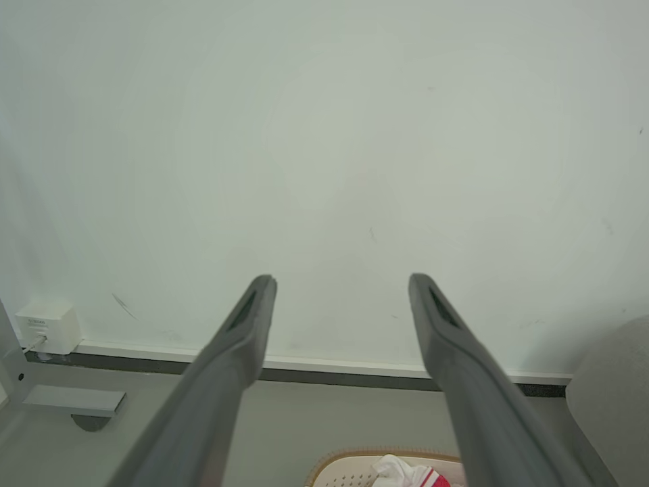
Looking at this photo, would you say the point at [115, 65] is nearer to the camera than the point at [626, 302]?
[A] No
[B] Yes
[B]
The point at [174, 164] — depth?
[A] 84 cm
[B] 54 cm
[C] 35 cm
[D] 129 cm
[B]
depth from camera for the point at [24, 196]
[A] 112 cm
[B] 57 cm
[B]
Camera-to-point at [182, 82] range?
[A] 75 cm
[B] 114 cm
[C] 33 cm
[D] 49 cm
[D]
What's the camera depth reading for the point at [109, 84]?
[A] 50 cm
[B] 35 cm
[A]
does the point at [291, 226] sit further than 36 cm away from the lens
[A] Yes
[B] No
[A]
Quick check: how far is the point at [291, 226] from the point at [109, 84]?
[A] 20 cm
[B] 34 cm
[B]
